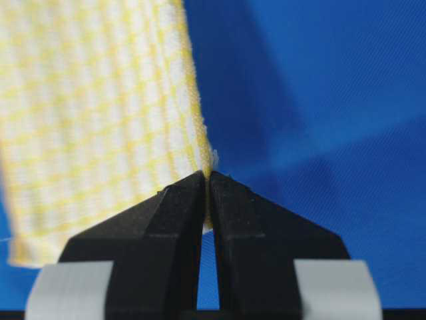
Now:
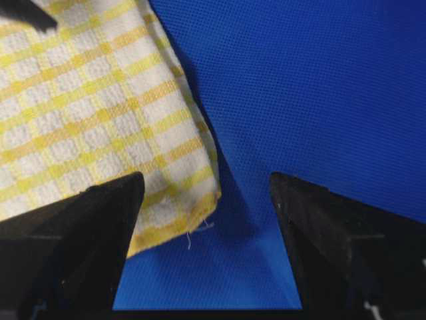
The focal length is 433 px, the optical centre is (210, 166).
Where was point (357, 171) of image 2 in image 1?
out of view
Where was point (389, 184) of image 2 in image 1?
out of view
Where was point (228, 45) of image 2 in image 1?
out of view
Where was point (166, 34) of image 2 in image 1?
out of view
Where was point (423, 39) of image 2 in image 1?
out of view
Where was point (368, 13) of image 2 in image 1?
out of view
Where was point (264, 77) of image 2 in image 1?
out of view
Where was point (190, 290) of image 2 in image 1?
out of view
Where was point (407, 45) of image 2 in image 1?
out of view
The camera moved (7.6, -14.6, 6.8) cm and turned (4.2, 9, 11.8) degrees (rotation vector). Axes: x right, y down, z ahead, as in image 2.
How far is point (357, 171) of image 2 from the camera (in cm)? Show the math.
In image 1: out of view, so can't triangulate
Estimated depth ≈ 18.7 cm
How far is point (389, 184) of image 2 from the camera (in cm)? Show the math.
In image 1: out of view, so can't triangulate
Estimated depth ≈ 18.6 cm
